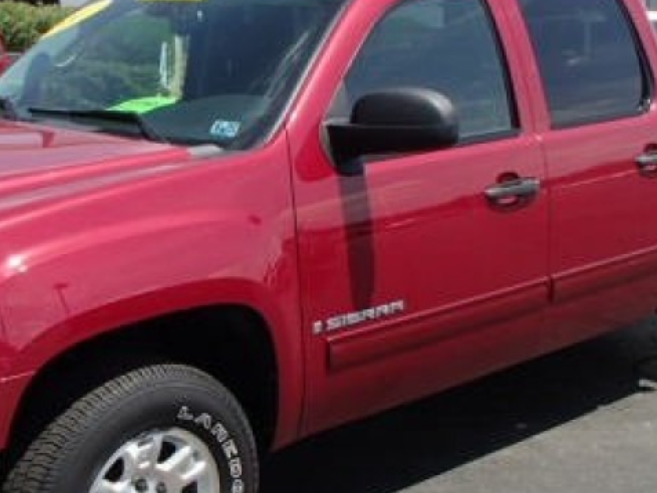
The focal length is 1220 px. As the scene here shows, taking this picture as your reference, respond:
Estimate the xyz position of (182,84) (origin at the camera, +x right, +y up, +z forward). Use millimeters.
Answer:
(-482, 536, 4026)

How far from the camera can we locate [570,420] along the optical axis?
5561mm

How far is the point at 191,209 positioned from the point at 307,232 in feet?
1.43

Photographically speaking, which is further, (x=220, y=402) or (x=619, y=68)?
(x=619, y=68)

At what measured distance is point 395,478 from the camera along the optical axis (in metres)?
4.79

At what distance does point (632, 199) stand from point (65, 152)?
2.40 m

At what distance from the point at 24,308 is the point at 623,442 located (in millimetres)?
3134

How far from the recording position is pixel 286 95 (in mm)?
3768

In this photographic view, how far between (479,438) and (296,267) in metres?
1.97

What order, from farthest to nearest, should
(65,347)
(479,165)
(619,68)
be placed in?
(619,68), (479,165), (65,347)

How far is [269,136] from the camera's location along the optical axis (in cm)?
365

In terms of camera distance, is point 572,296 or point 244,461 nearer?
point 244,461

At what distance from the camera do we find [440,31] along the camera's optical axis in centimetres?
434

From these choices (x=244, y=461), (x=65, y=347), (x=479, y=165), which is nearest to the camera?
(x=65, y=347)

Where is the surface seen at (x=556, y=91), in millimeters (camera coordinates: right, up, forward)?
(850, 579, 4684)

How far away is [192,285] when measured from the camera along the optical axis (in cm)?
332

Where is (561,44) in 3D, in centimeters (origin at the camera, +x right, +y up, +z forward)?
(89, 77, 480)

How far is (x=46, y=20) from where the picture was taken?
59.6 ft

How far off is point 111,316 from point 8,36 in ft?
52.1

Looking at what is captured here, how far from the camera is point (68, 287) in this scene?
9.93 ft

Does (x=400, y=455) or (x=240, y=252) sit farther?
(x=400, y=455)

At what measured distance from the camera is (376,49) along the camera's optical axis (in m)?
4.06

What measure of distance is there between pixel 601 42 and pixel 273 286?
84.1 inches
